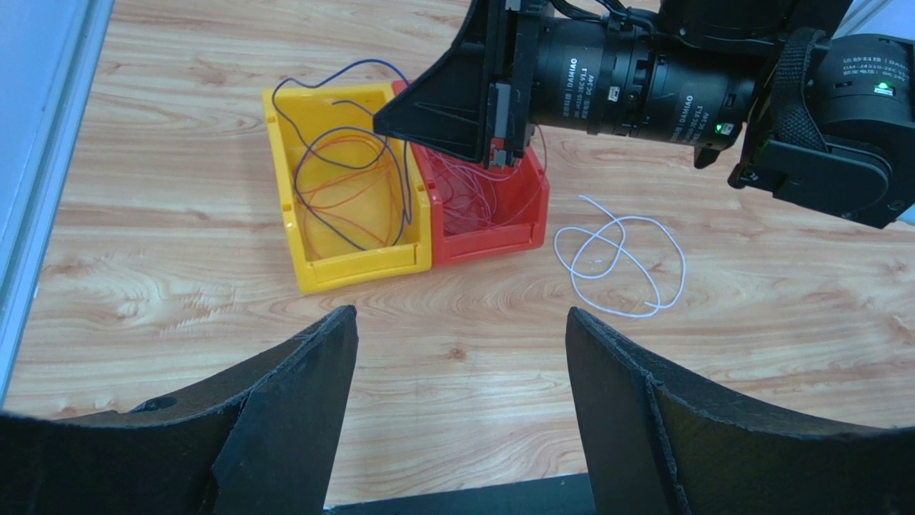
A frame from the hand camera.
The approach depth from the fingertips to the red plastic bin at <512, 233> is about 236 mm.
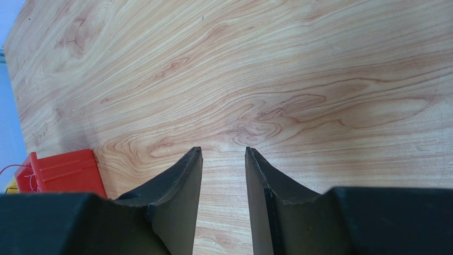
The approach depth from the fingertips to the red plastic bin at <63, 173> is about 73 mm.
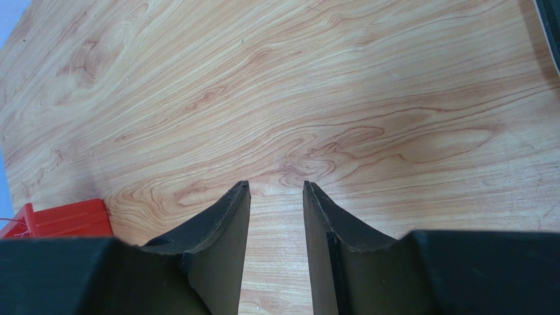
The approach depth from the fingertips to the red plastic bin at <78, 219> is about 72 mm.
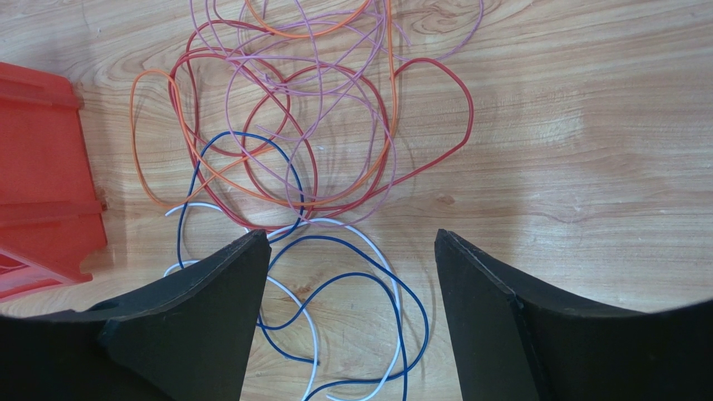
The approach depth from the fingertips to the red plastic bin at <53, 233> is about 61 mm.
